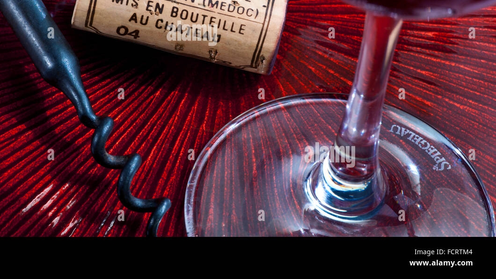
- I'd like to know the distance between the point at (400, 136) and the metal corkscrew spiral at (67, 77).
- Roughly 8.3 centimetres.
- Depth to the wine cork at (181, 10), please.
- I'd estimate 22.0 centimetres.
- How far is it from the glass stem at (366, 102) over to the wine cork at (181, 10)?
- Approximately 5.4 centimetres.
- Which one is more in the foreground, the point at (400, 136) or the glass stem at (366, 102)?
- The glass stem at (366, 102) sits closer.
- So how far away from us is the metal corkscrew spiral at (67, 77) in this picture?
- Around 20.9 centimetres.
